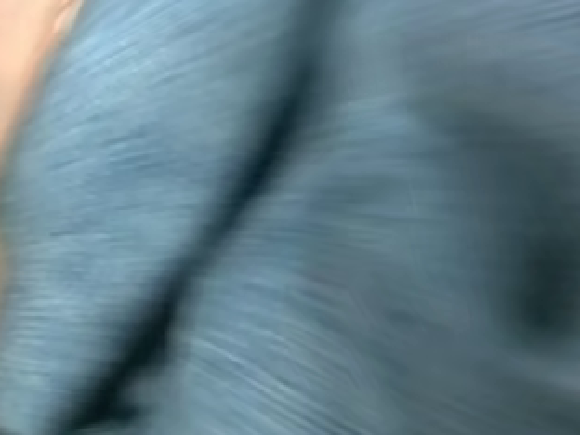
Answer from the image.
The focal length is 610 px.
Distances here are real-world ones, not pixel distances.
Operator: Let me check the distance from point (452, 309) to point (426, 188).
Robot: Close to 3.4 cm.
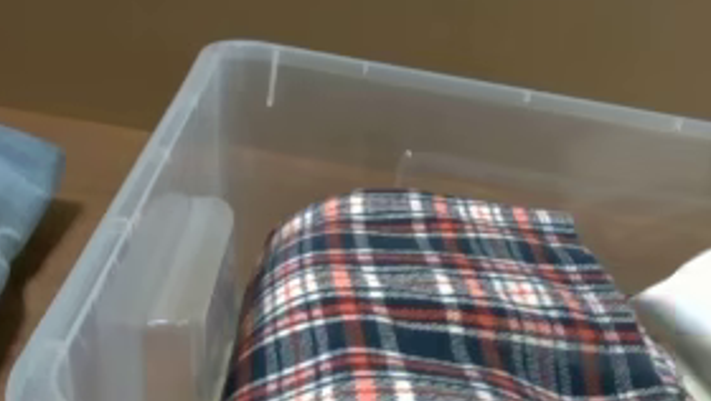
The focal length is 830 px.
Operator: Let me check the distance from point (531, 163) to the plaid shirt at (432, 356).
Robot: Close to 16.7 cm.
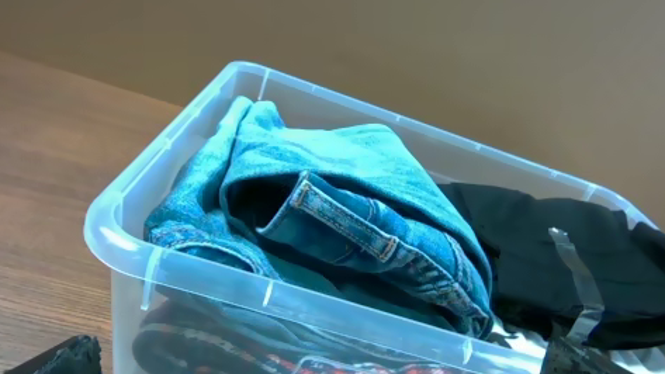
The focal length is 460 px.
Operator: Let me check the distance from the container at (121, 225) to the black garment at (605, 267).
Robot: Close to 29.2 cm.
